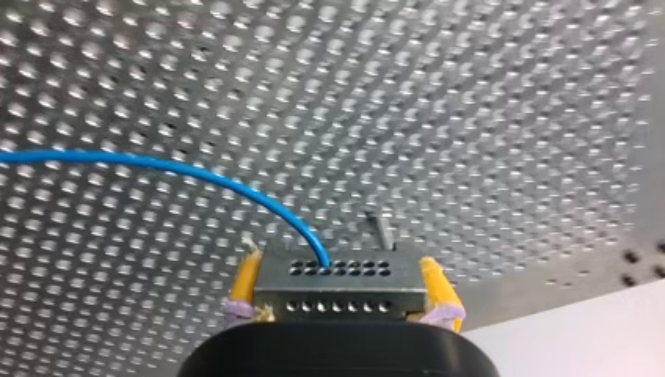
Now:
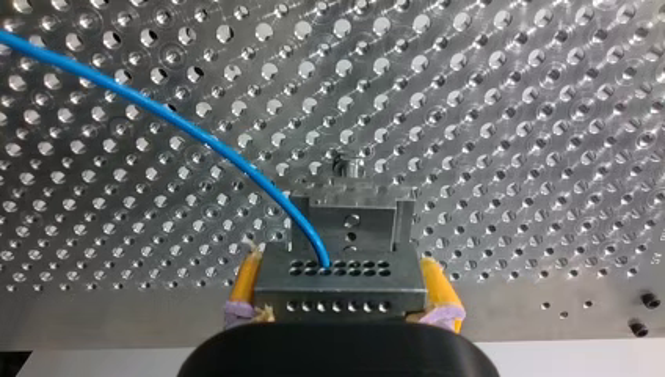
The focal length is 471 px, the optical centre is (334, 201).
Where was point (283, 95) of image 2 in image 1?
[320, 183]
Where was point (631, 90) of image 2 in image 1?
[573, 118]
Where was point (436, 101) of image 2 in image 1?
[433, 160]
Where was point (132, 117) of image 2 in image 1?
[213, 225]
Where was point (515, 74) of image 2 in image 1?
[485, 129]
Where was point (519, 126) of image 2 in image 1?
[498, 161]
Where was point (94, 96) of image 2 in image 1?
[184, 218]
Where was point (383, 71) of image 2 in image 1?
[390, 150]
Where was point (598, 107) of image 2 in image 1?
[552, 135]
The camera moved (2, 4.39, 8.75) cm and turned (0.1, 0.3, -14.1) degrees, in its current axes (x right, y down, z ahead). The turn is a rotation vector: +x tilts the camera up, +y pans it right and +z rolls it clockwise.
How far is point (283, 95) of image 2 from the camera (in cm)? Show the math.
In image 1: (320, 183)
Lens distortion: small
Without the rotation = (320, 183) rotated by (-0.1, -0.3, 14.1) degrees = (322, 181)
Parallax in y = 181 - 95 = 86 px
Pixels from centre = 181 - 201 = -20 px
Depth = (focal length * move down - pixels from centre * move ahead) / parallax = (471 * 4.39 - (-20) * 8.75) / 86 = (2067.69 - (-175)) / 86 = 2242.69 / 86 = 26.1 cm
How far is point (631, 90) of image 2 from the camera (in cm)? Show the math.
In image 1: (573, 118)
Lens distortion: small
Without the rotation = (573, 118) rotated by (-0.1, -0.3, 14.1) degrees = (583, 179)
Parallax in y = 179 - 90 = 89 px
Pixels from centre = 179 - 201 = -22 px
Depth = (focal length * move down - pixels from centre * move ahead) / parallax = (471 * 4.39 - (-22) * 8.75) / 89 = (2067.69 - (-192.5)) / 89 = 2260.19 / 89 = 25.4 cm
